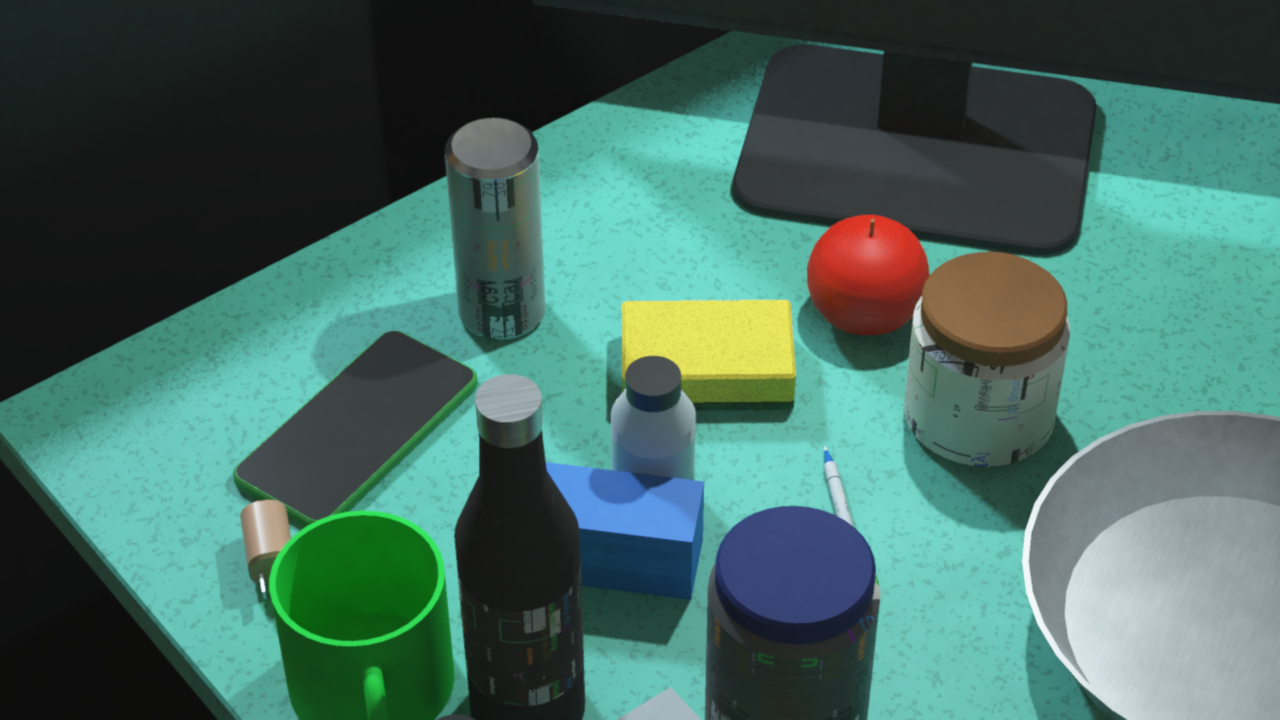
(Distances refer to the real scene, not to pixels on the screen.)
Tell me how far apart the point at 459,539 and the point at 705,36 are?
79.5 cm

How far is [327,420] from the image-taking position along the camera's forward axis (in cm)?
137.0

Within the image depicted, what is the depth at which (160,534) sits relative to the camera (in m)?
1.321

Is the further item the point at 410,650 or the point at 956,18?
the point at 956,18

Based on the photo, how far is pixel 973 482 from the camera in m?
1.346

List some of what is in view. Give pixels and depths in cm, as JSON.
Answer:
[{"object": "charger", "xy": [263, 537], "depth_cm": 128.4}, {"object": "bottle", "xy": [653, 422], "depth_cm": 126.8}]

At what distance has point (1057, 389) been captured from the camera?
4.374ft

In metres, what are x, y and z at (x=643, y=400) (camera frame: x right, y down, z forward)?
(0.002, 0.021, 1.260)

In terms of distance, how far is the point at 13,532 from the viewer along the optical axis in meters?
1.656

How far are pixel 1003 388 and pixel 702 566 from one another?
19.1 centimetres

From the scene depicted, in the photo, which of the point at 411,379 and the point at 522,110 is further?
the point at 522,110

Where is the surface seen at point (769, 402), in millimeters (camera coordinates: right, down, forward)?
(75, 25, 1382)

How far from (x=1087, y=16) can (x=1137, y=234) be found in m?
0.145

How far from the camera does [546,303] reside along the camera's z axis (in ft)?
4.756

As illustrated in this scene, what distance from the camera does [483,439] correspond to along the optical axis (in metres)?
1.081

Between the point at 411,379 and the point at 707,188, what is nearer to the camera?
the point at 411,379

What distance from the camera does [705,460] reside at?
4.457 feet

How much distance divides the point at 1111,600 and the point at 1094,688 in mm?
102
